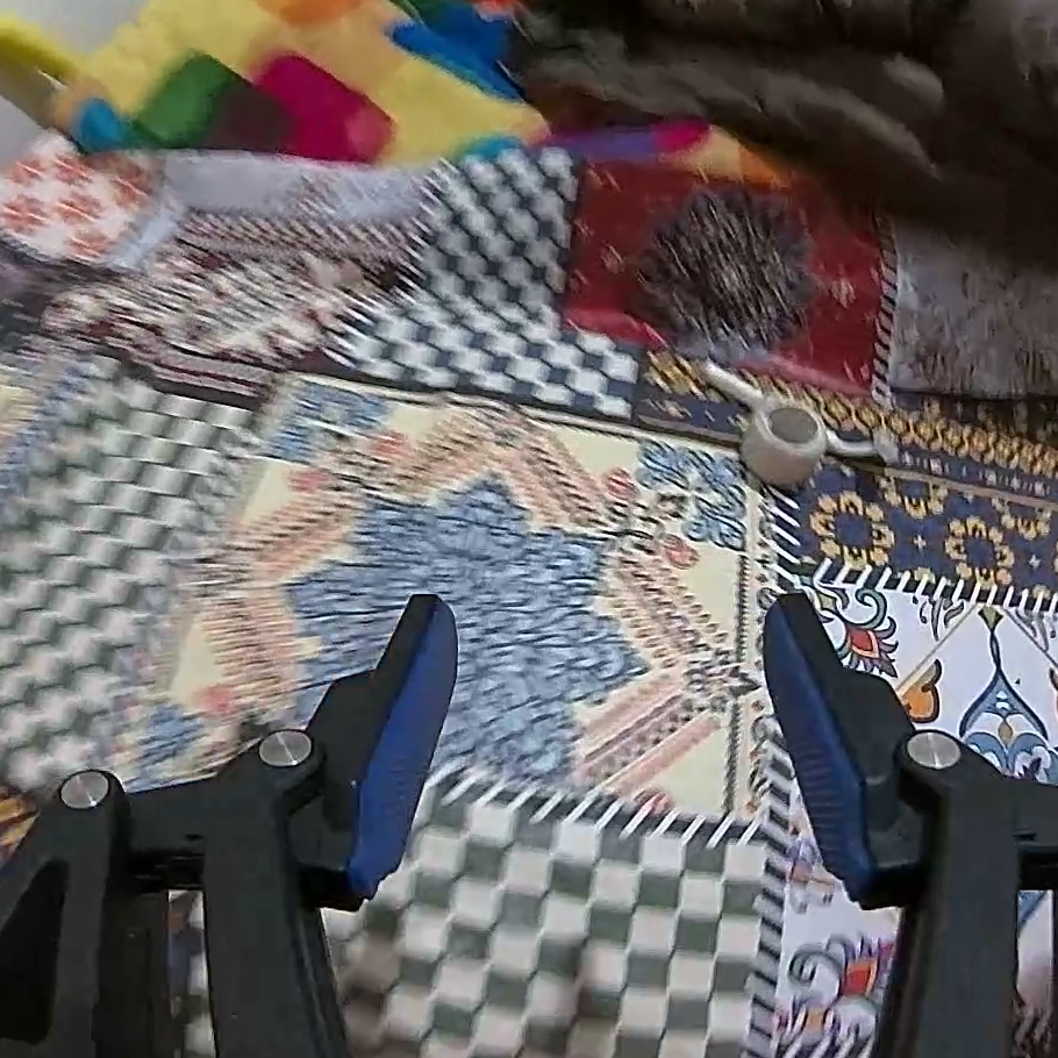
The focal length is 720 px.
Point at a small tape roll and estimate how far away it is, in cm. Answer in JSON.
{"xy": [781, 445], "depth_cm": 30.9}
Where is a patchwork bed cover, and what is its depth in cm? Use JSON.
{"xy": [142, 466], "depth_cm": 28.1}
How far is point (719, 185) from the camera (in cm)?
41.8
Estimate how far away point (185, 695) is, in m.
0.219
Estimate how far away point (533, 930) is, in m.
0.188
